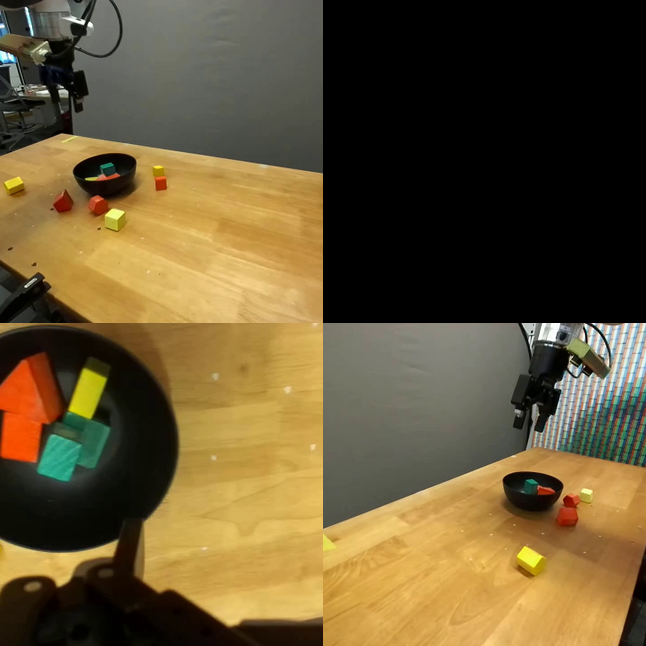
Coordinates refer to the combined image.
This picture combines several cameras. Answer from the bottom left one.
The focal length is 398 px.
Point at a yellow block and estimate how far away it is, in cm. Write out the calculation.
Location: (89, 392)
Opposite edges: (79, 416), (99, 361)
Apparent size = sqrt((99 - 79)**2 + (416 - 361)**2) = 59 px
True size ~ 4.4 cm
Depth = focal length * true size / apparent size = 398 * 4.4 / 59 = 29.7 cm
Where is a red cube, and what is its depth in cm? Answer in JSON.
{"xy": [21, 438], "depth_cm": 29.8}
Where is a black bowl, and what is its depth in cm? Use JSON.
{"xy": [127, 481], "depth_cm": 35.2}
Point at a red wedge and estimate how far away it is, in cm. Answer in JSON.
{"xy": [22, 392], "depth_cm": 27.7}
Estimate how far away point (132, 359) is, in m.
0.266
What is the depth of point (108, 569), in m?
0.114
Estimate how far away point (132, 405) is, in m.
0.327
